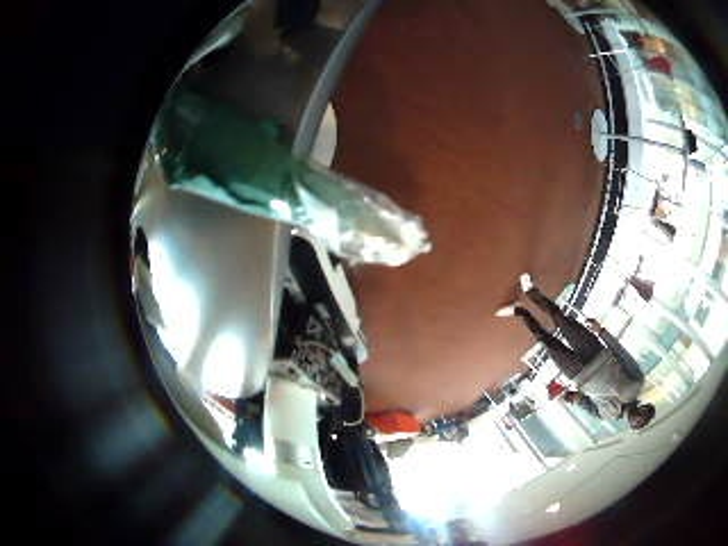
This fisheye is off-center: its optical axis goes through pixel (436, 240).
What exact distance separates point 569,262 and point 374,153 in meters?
2.43

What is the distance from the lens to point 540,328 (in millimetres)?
1246

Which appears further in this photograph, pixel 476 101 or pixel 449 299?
pixel 449 299

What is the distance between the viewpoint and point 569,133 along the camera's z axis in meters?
1.11

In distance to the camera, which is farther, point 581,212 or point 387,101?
point 581,212

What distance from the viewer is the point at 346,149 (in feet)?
2.27

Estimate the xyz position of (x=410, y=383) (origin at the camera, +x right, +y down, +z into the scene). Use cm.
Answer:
(-31.3, 169.3, 163.1)

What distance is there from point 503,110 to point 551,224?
3.530 ft

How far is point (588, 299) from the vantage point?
6.683 feet

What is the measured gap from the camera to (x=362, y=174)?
2.501 ft

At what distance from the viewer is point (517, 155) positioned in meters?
1.02

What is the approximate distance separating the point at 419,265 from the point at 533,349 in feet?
10.72

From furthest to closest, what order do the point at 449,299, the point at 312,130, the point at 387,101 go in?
the point at 449,299 > the point at 387,101 > the point at 312,130

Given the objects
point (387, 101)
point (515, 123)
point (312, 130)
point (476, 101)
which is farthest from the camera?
point (515, 123)

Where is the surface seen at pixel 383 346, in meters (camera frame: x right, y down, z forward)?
(-0.447, 0.887, 1.241)

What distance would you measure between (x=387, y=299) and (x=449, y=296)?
0.46 metres

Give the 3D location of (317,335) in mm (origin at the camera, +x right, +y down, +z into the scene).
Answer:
(-422, 336, 472)

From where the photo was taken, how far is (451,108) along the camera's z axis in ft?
2.55

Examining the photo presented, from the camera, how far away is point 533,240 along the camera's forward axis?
1379 mm

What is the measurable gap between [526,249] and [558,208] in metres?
0.52

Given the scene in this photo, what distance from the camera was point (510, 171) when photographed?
1048 mm

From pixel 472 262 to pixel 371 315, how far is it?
0.80 metres

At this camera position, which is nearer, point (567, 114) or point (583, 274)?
point (567, 114)
